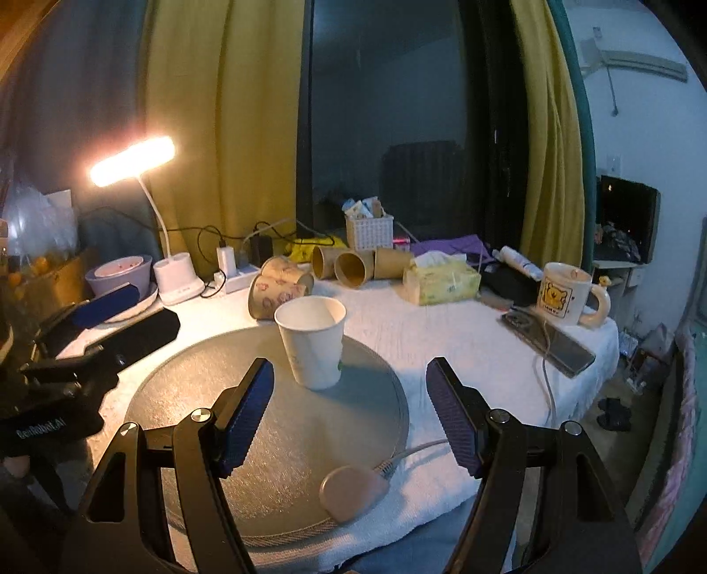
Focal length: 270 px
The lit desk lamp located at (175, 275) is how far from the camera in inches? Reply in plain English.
Seen from the camera, the lit desk lamp located at (175, 275) lies at a depth of 19.4 in.
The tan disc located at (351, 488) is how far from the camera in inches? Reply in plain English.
Seen from the camera, the tan disc located at (351, 488) lies at a depth of 6.3 in.
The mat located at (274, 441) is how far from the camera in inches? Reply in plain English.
Seen from the camera, the mat located at (274, 441) lies at a depth of 8.4 in.
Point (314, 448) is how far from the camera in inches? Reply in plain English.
Seen from the camera, point (314, 448) lies at a depth of 8.2 in.
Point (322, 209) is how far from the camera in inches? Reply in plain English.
Seen from the camera, point (322, 209) lies at a depth of 28.5 in.
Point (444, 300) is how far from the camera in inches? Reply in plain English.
Seen from the camera, point (444, 300) lies at a depth of 17.7 in.
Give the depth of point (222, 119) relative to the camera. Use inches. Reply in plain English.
Point (222, 119) sits 17.4 in from the camera.
